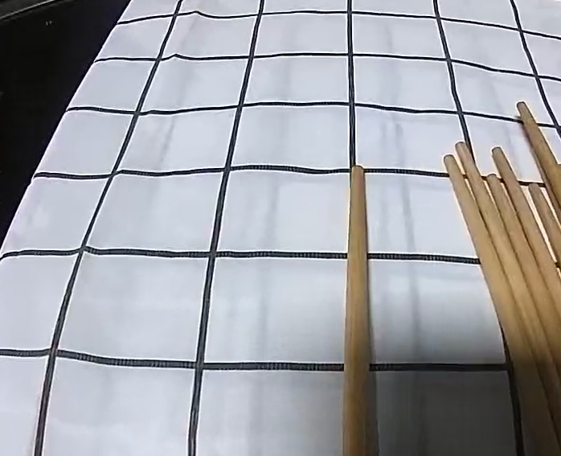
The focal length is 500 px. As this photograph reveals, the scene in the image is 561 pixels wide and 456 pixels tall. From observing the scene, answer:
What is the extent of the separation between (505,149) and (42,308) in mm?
187

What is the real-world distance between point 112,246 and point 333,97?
0.112 m

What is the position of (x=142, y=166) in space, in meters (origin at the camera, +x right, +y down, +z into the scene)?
(-0.056, -0.027, 0.195)

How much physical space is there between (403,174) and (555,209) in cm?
6.1

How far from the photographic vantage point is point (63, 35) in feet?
0.982

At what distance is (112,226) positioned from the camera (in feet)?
0.574

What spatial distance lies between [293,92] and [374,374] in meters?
0.133

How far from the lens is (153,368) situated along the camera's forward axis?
0.141m

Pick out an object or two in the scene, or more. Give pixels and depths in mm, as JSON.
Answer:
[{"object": "single chopstick", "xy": [358, 297], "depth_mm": 152}, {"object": "white checked cloth", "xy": [211, 137], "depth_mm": 203}]

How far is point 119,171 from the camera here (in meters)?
0.194

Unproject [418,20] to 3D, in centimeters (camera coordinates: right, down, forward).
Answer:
(6.9, -11.7, 24.7)

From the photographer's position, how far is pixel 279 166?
0.622 ft

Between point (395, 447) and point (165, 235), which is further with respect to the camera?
point (165, 235)

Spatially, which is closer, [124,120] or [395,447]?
[395,447]

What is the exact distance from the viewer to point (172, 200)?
0.182m

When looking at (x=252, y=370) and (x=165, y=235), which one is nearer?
(x=252, y=370)

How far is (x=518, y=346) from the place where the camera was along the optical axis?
0.137 metres

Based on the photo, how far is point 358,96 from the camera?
213 millimetres
